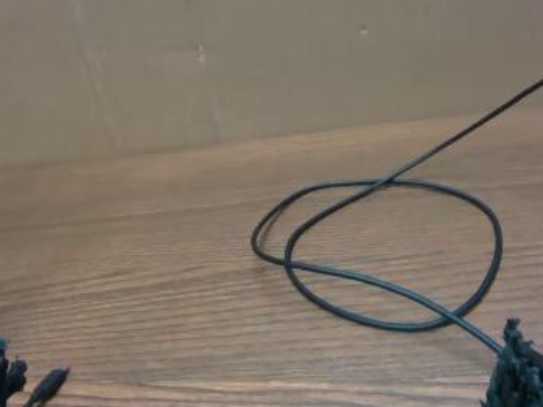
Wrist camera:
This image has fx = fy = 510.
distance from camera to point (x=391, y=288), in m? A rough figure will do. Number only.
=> 0.36
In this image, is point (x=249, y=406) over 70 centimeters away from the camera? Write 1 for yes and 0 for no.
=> 0
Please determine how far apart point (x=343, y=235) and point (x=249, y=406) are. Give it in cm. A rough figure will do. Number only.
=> 17
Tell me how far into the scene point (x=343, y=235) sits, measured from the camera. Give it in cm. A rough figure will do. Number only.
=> 43
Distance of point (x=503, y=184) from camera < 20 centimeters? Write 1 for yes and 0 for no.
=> 0
